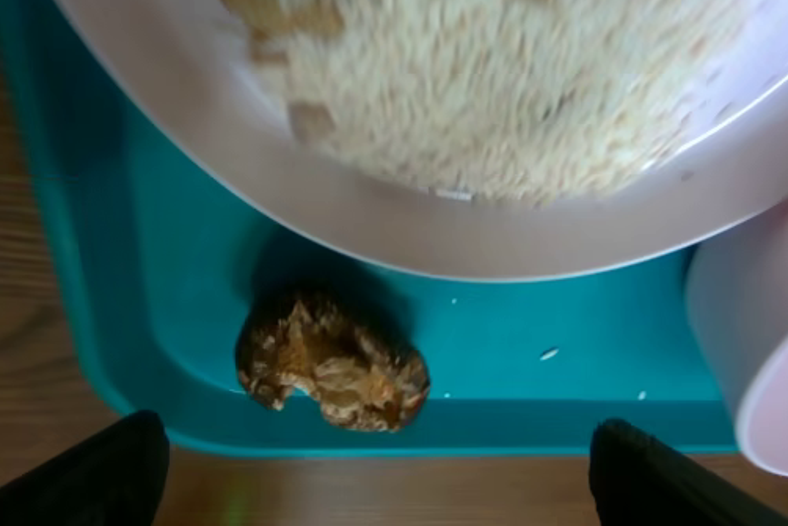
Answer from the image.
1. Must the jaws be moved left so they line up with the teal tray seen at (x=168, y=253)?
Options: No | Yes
Yes
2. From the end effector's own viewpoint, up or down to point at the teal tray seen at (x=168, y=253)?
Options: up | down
up
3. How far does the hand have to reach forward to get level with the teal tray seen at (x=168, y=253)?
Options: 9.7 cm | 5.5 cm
5.5 cm
